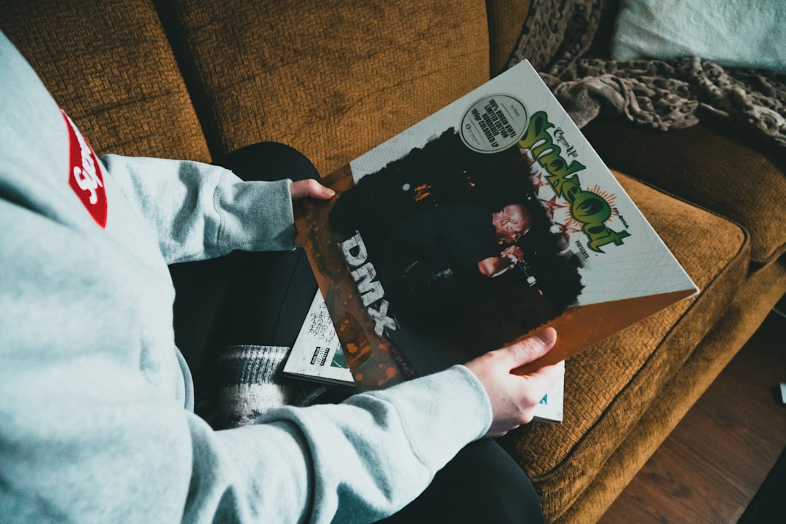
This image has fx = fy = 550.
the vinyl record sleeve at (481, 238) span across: 30 centimetres.
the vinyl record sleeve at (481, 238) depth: 50 centimetres.
